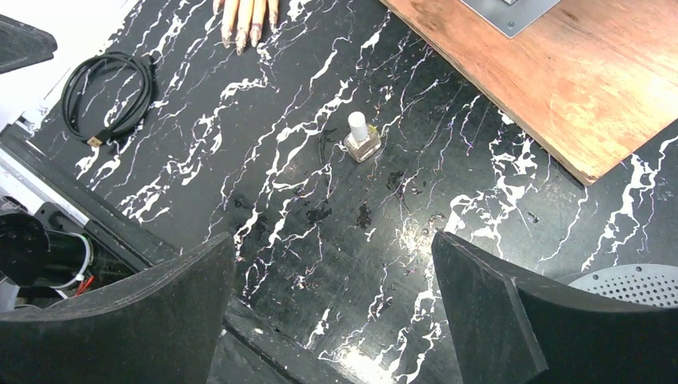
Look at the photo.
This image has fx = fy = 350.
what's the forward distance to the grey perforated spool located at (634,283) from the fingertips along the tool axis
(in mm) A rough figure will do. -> 25 millimeters
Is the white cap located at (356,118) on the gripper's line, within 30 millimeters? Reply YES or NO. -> NO
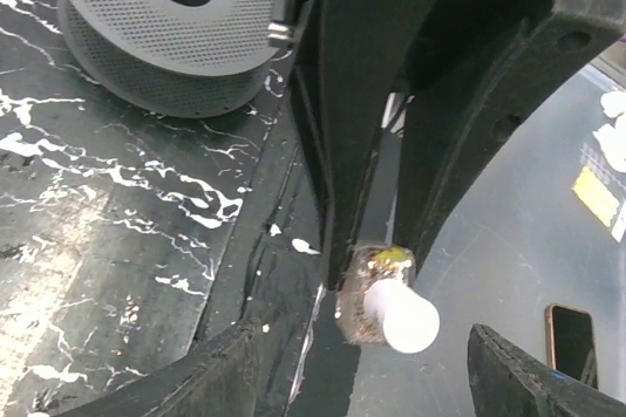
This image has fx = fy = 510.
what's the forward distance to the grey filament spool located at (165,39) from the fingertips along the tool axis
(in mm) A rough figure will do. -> 333 millimeters
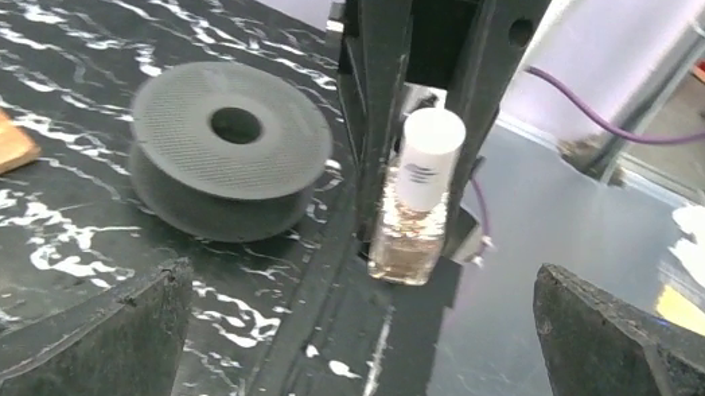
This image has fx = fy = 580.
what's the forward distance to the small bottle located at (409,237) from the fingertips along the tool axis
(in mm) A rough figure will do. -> 27 millimeters
